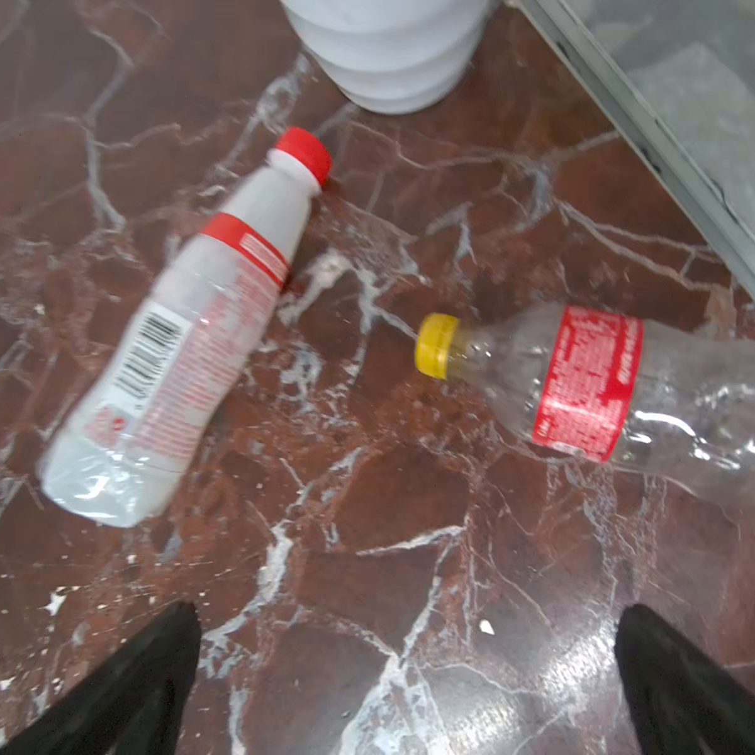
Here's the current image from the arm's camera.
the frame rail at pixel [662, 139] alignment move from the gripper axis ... 14 centimeters right, then 9 centimeters up
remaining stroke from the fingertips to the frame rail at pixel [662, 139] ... 21 centimeters
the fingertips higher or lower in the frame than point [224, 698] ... higher
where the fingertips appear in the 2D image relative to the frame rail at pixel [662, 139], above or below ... below
